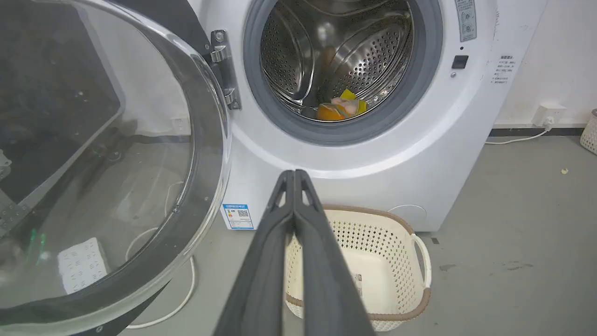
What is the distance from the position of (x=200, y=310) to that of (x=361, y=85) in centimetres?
77.9

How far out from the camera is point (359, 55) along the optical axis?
720 millimetres

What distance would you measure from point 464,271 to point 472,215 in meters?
0.213

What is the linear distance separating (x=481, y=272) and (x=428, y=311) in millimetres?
192

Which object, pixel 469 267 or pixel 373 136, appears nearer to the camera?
pixel 373 136

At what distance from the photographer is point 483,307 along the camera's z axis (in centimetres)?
50.1

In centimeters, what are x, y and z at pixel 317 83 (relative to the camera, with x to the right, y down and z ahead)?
(6.9, -27.9, 79.7)

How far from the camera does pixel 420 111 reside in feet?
1.444

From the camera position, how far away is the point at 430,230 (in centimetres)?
63.1

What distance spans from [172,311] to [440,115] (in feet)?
2.427

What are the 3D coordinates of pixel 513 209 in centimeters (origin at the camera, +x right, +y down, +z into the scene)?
(69.4, 15.1, 70.8)

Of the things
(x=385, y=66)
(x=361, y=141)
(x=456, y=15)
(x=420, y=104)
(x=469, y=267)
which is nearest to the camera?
(x=456, y=15)

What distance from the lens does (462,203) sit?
2.439 feet

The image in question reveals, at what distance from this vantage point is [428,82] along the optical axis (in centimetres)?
40.5

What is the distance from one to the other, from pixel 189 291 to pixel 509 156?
1.262 metres

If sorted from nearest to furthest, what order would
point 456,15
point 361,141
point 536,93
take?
point 456,15 < point 361,141 < point 536,93

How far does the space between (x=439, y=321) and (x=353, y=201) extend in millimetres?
319

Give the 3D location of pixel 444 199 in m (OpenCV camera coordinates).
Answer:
(0.360, 0.090, 0.553)

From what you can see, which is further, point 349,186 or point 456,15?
point 349,186

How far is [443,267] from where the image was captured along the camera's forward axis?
1.910ft

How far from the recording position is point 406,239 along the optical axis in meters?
0.509

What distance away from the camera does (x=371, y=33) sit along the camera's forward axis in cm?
67.5

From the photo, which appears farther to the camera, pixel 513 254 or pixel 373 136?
pixel 513 254
